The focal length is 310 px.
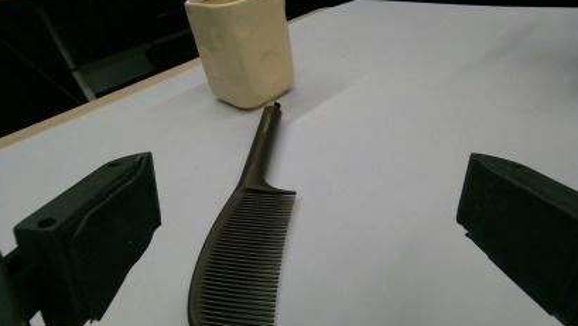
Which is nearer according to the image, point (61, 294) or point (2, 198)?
point (61, 294)

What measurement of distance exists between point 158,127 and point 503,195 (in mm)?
328

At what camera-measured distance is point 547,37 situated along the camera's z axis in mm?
390

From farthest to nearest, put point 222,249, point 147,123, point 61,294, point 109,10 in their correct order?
point 109,10 → point 147,123 → point 222,249 → point 61,294

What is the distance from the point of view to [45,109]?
148.7 centimetres

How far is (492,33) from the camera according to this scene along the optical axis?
0.425m

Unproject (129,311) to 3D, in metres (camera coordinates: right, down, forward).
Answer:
(-0.090, 0.084, 0.171)

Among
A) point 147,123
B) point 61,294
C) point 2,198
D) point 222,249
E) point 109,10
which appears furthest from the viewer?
point 109,10

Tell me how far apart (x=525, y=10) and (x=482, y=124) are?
1.192 feet

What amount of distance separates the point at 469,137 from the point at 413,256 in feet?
0.436

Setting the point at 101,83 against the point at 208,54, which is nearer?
the point at 208,54

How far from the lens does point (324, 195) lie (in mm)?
223

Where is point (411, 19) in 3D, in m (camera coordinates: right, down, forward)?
(0.210, -0.246, 0.521)

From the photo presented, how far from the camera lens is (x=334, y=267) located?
0.177 m

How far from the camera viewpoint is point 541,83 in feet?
0.996

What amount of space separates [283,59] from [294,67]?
9.6 centimetres

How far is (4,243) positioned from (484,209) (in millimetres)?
302

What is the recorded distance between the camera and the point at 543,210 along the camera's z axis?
67 mm

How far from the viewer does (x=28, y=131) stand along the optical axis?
1.375 feet

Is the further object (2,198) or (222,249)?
(2,198)

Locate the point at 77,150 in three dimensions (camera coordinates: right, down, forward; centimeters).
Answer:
(-22.2, -1.3, 31.8)

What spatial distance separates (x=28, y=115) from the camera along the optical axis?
138.8 centimetres

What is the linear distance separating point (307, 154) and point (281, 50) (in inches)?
5.04
